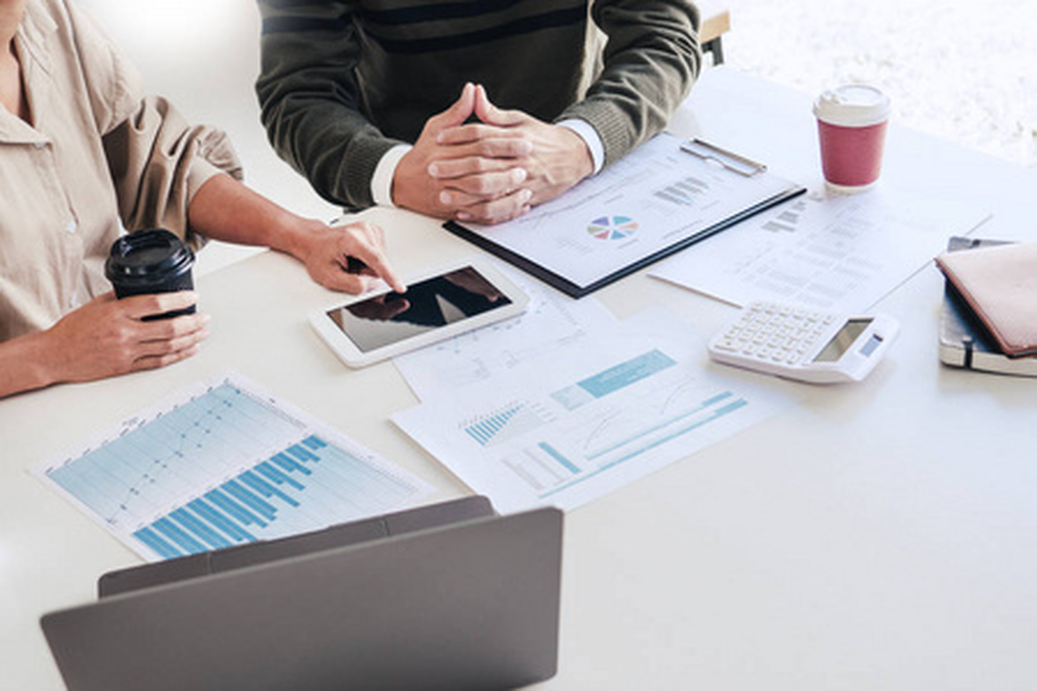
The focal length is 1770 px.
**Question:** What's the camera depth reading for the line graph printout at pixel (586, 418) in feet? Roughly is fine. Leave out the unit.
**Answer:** 4

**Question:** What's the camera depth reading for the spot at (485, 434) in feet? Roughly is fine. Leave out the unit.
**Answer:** 4

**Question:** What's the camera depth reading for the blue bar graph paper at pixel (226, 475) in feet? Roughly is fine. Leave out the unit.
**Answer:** 4

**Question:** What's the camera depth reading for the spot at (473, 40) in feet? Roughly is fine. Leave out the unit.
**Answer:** 6

